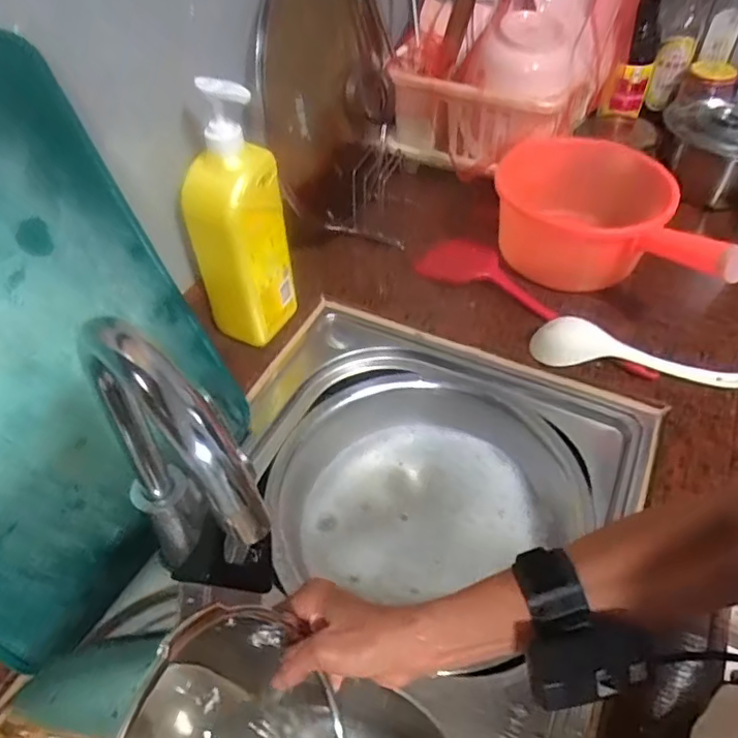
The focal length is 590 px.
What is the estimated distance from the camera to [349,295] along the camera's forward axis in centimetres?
77.5

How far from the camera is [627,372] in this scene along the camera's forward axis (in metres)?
0.658

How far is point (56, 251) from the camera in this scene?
0.448 m

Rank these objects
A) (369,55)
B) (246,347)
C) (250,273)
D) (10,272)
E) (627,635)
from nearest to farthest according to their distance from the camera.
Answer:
(627,635)
(10,272)
(250,273)
(246,347)
(369,55)

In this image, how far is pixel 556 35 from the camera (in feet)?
2.507

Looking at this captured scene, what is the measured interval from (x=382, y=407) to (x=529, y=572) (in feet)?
1.203

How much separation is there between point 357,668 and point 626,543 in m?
0.187

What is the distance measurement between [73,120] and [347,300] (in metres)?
0.401

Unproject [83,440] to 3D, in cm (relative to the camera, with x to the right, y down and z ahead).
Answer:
(-23.5, 5.9, 48.2)

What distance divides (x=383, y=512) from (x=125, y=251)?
14.90 inches

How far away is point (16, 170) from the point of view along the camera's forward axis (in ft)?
1.359

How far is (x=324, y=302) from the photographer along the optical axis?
0.764 m

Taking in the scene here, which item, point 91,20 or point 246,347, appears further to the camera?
point 246,347

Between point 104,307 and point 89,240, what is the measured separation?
0.185 ft

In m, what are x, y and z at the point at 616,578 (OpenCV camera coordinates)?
(0.156, 0.132, 0.369)

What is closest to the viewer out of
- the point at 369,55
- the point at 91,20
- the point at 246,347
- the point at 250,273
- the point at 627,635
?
the point at 627,635

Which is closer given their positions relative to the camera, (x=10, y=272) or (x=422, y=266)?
(x=10, y=272)

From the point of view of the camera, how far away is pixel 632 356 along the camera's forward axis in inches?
25.75

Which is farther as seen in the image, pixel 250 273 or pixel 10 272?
pixel 250 273

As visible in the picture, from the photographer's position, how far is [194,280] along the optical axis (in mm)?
668

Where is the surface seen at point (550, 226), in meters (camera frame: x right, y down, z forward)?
(0.207, -0.162, 0.670)

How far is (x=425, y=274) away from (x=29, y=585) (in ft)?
1.729

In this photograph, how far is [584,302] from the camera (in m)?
0.752
